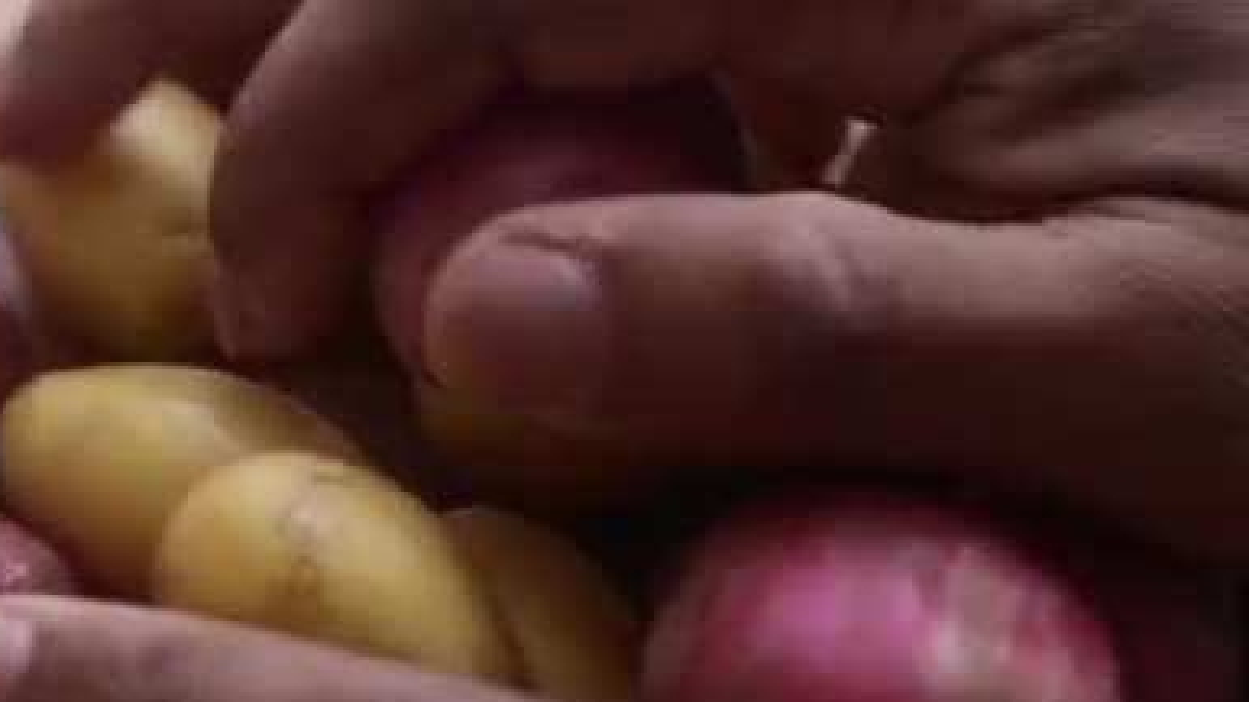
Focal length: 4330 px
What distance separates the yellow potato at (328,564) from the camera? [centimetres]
39.6 centimetres
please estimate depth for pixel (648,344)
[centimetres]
38.7 centimetres
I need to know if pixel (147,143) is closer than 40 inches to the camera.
yes
